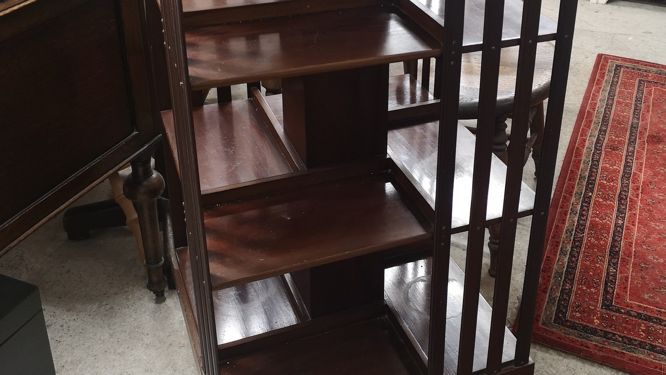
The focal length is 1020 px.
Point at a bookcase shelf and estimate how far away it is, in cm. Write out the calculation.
Location: (303, 46)
Opposite edges: (188, 58), (428, 34)
Size in the image = √((428 − 188)² + (58 − 34)²) = 241 px
Physical size ≈ 32.2 cm
Depth = focal length × physical size ÷ size in the image = 1020 × 32.2 ÷ 241 = 136.3 cm
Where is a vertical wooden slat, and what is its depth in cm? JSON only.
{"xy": [182, 98], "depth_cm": 130.3}
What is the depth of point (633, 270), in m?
2.102
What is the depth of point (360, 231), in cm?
145.9
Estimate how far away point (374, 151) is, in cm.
163.8
